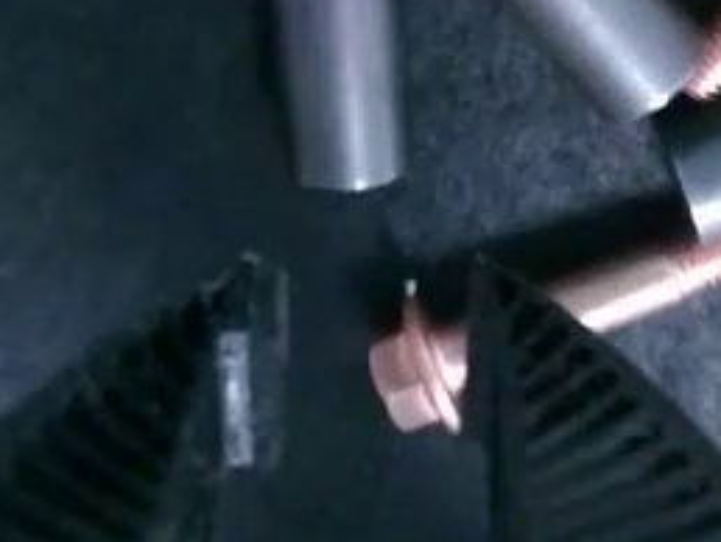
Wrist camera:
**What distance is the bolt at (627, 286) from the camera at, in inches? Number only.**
8

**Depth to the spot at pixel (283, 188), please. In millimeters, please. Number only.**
195

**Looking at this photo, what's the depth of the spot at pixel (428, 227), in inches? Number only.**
8

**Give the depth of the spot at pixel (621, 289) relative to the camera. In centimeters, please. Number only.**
19

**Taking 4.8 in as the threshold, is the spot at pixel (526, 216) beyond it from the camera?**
Yep

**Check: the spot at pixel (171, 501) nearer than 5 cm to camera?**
Nope

